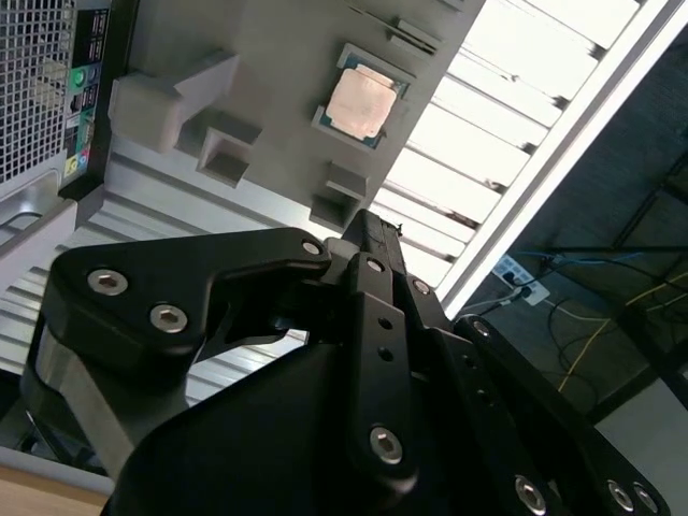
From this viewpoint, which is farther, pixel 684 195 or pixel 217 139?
pixel 684 195

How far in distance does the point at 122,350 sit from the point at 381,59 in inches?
11.39

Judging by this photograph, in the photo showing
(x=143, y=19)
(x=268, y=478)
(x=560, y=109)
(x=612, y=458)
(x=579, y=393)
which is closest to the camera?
(x=268, y=478)

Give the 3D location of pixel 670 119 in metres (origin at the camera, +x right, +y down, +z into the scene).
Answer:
(0.864, -0.359, 1.109)

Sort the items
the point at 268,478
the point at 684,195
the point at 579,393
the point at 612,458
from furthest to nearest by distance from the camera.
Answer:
1. the point at 579,393
2. the point at 684,195
3. the point at 612,458
4. the point at 268,478

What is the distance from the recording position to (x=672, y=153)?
1.155 m

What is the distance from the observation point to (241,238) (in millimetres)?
103

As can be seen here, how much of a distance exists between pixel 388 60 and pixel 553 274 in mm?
1231

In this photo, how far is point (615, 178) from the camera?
119.5 centimetres

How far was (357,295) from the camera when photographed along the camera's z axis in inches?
3.90

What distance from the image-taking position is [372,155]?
0.348 meters

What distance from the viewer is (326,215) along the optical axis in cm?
34.9

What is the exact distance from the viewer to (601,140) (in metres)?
1.140

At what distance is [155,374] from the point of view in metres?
0.068

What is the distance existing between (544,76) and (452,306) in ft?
0.731

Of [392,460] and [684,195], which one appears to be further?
[684,195]

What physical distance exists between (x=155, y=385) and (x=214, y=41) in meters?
0.303

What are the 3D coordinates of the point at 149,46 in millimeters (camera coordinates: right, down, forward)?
(-142, -154, 310)

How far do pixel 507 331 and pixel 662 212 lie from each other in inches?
23.57

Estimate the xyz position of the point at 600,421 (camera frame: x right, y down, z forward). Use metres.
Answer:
(1.047, 0.674, 1.708)

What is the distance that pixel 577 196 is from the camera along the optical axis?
4.015 ft

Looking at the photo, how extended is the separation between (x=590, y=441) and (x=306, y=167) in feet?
0.987
